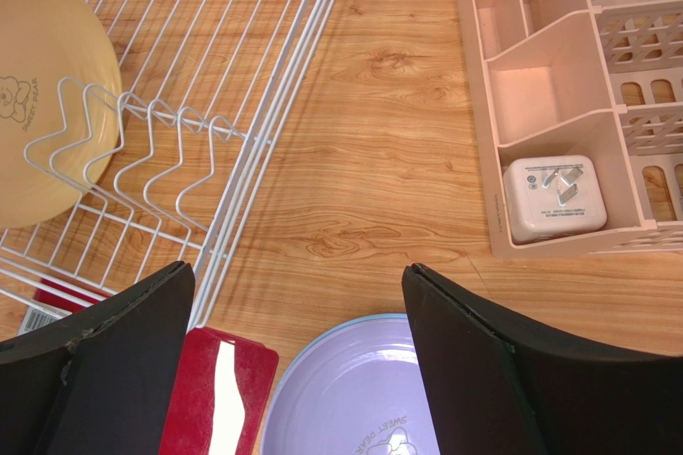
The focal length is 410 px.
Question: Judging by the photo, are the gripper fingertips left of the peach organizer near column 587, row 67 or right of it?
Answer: Left.

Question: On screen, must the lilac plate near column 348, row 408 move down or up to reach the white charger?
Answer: Up.

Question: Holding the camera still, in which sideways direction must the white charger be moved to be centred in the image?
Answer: Left.

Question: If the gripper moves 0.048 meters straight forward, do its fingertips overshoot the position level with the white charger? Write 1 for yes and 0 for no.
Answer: 0

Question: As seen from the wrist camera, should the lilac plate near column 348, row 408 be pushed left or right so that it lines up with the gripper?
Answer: Left.

